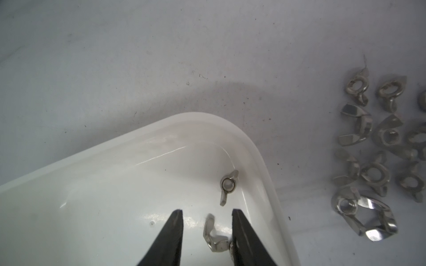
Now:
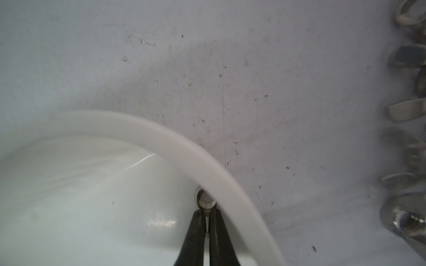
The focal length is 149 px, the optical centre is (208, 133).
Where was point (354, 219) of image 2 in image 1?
[315, 202]
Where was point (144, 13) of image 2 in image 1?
[204, 60]
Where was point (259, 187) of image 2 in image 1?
[259, 173]
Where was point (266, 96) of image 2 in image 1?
[270, 119]
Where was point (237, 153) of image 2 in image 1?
[248, 151]
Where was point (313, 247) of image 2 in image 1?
[288, 216]
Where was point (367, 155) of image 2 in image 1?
[325, 163]
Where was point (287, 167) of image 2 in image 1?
[278, 164]
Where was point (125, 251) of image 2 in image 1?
[167, 204]
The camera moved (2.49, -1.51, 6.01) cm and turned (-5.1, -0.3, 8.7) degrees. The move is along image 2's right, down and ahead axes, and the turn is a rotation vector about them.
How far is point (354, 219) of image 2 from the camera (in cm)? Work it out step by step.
In image 1: (315, 202)
Lens distortion: small, but non-square pixels can throw off triangulation
Estimated depth ≈ 9.1 cm
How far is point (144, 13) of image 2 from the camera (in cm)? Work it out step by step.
In image 1: (204, 60)
Lens distortion: small, but non-square pixels can throw off triangulation
Estimated depth ≈ 9.5 cm
